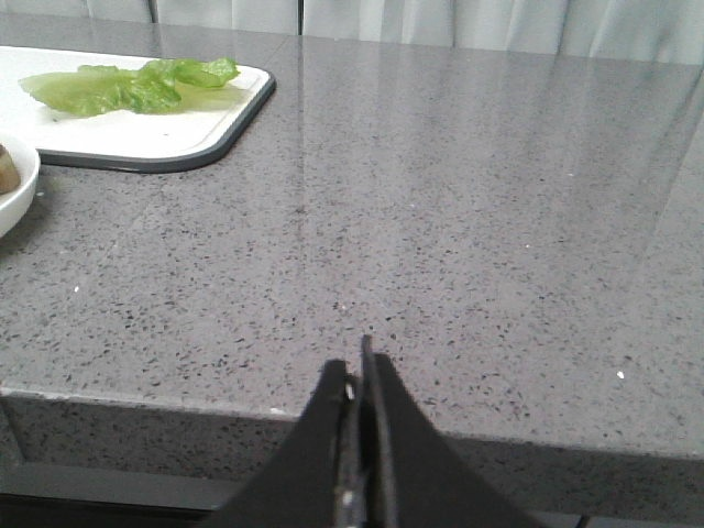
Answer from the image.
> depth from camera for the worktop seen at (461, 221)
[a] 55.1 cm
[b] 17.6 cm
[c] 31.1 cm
[c] 31.1 cm
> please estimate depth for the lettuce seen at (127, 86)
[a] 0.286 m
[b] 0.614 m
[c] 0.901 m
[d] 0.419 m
[d] 0.419 m
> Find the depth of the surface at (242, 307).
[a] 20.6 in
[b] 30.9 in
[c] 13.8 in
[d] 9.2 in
[d] 9.2 in
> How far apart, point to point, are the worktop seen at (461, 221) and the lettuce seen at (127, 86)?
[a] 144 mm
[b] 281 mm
[b] 281 mm
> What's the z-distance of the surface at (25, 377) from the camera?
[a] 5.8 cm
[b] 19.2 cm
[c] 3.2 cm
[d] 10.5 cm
[b] 19.2 cm
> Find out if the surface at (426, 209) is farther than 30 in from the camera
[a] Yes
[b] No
[b] No
